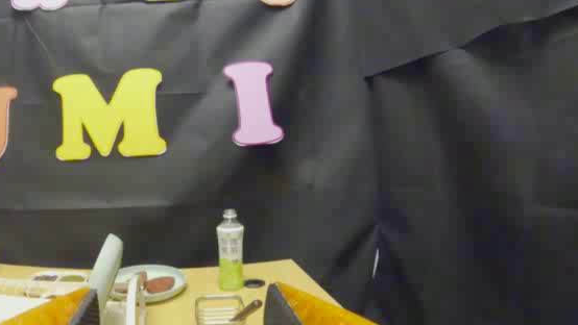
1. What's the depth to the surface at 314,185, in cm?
109.1 centimeters
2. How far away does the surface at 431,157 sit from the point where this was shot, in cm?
91.5 centimeters
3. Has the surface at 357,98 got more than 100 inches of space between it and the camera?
No
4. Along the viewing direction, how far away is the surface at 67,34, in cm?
83.1 centimeters
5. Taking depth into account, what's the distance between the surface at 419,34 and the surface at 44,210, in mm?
1274 millimeters
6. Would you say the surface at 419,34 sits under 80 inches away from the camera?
Yes
